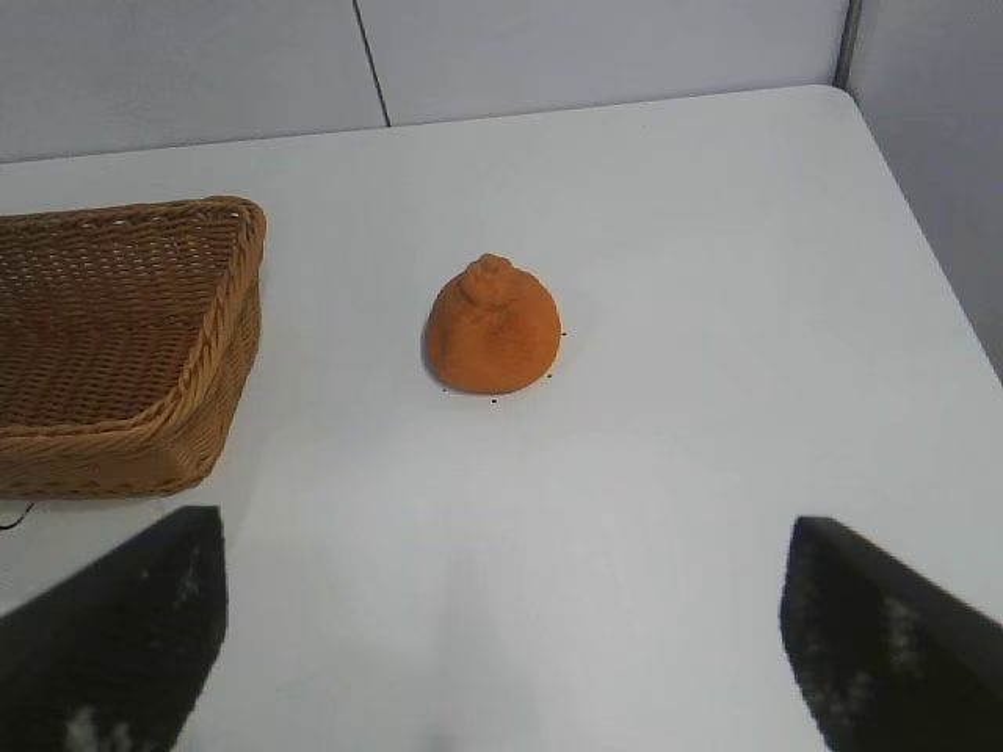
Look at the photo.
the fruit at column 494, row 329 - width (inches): 3.1
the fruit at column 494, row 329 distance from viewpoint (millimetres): 462
